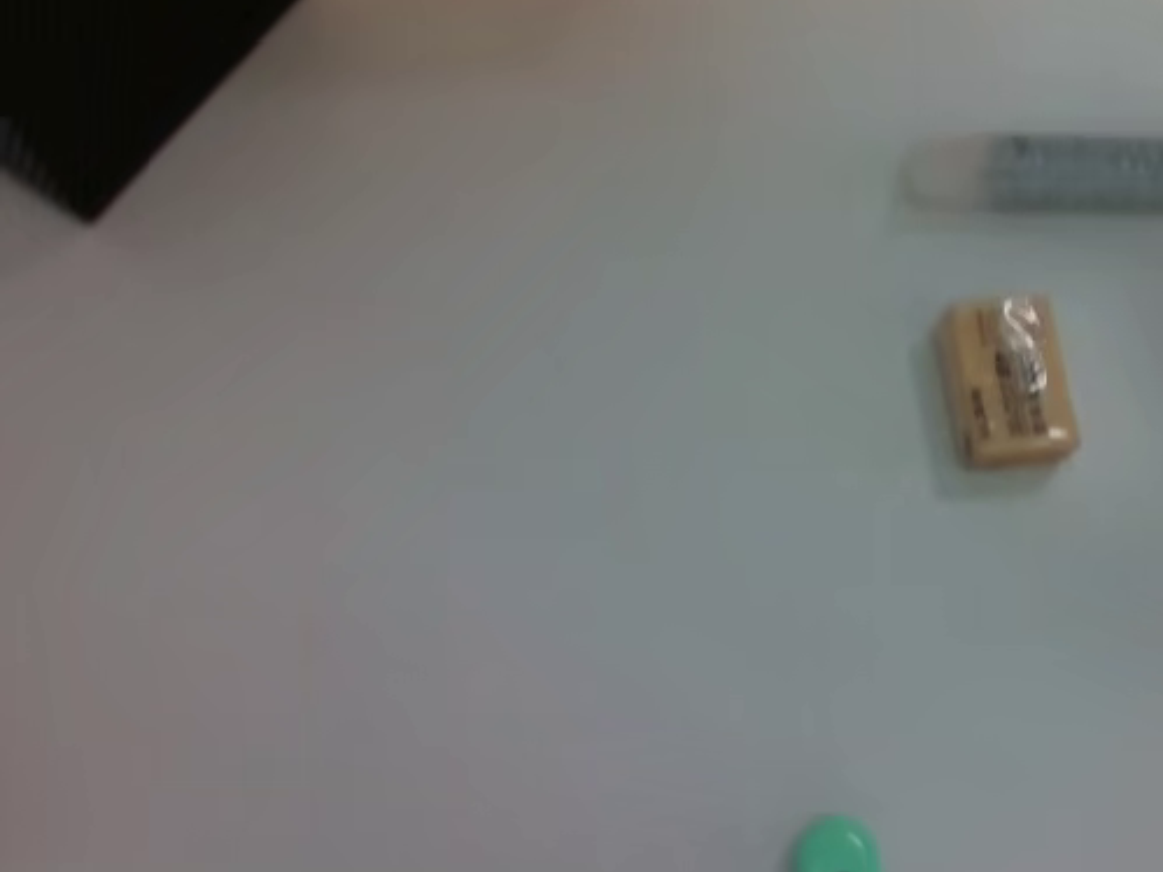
- I'm curious how long the tan eraser is. (Unit: m) A rough figure will do. Number only.
= 0.03
- I'm wondering whether the tan eraser is less wide than 0.039 m. True or false?
= true
- distance camera the tan eraser
(Unit: m) A rough figure will do. Number only.
= 0.29
